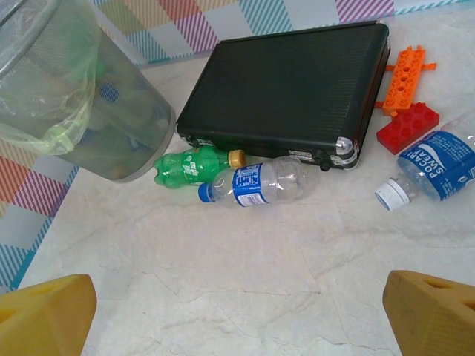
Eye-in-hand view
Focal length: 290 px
the red toy brick left/right of gripper ... right
the Pocari Sweat bottle near (438, 166) separation from fingertips ... 27.3 centimetres
the black case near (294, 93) distance from lens ... 40.3 centimetres
fingertip-to-green bottle near (191, 167) lateral offset ... left by 6.8 centimetres
the black case offset from gripper (L/R) ... right by 8.0 centimetres
